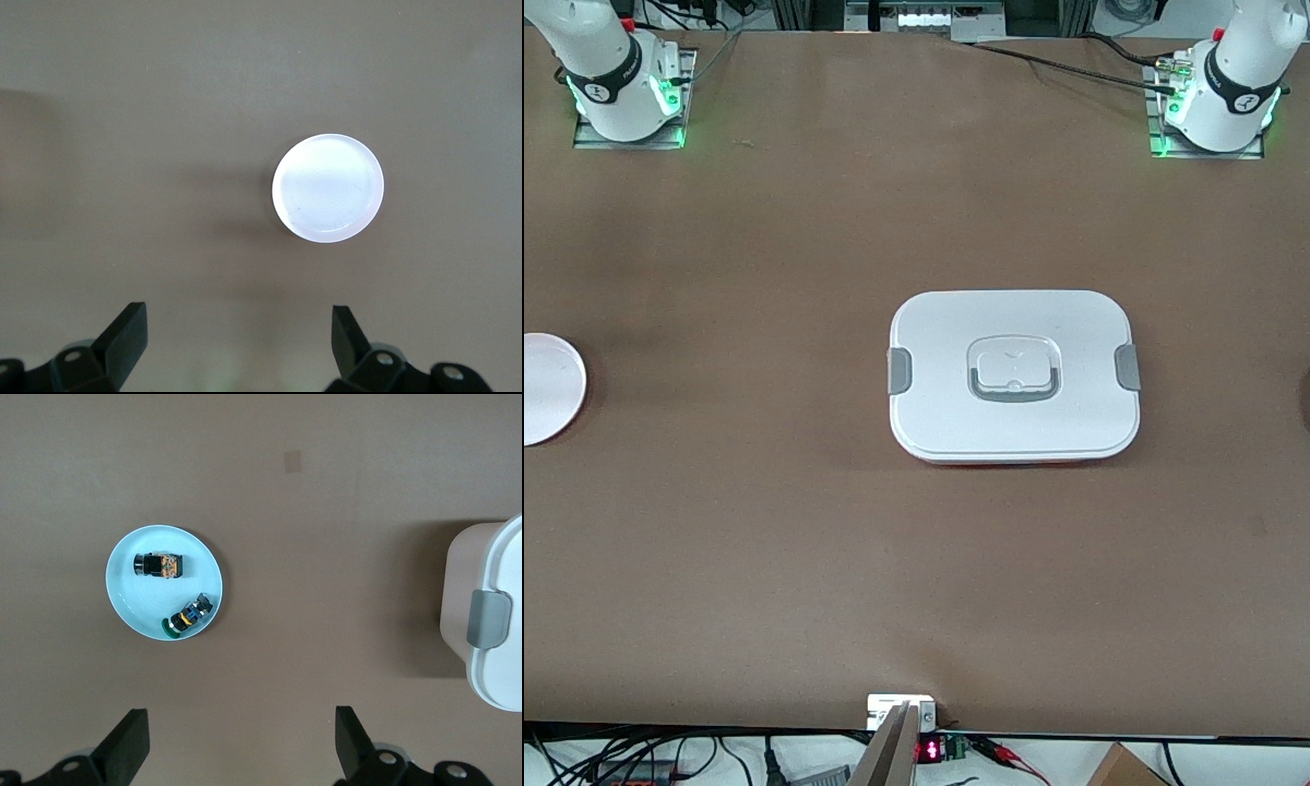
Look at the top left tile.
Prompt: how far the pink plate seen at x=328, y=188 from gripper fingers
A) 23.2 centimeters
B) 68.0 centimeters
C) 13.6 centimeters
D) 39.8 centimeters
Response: D) 39.8 centimeters

